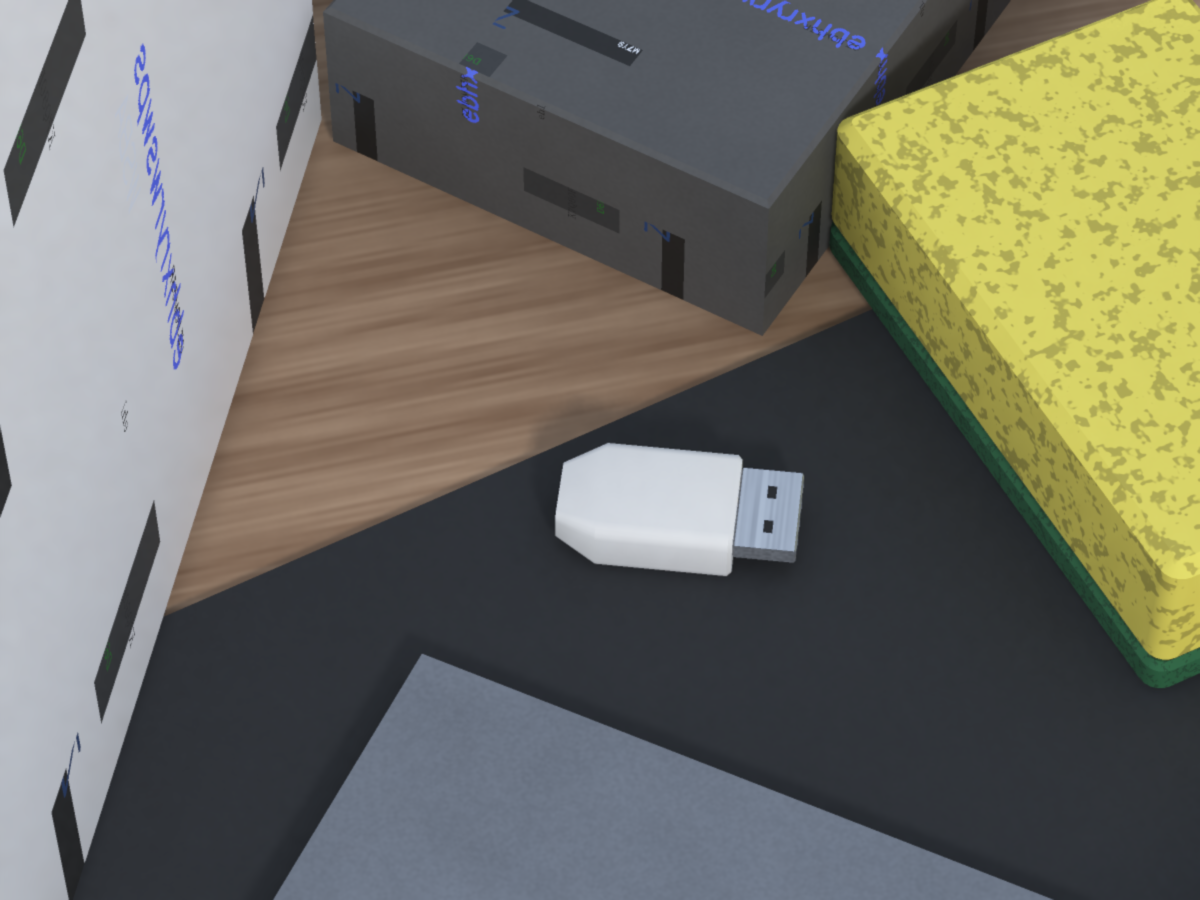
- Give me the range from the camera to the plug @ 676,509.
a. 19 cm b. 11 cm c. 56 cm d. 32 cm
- c
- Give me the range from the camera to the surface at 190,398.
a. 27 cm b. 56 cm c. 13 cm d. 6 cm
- b
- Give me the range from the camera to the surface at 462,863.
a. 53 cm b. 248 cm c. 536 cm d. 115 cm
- a
